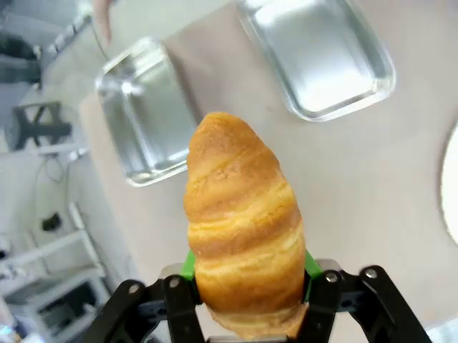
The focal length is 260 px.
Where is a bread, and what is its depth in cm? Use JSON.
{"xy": [245, 231], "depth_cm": 9.5}
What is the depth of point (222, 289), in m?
0.097
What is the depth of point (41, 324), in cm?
96.4
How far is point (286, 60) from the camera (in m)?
0.305
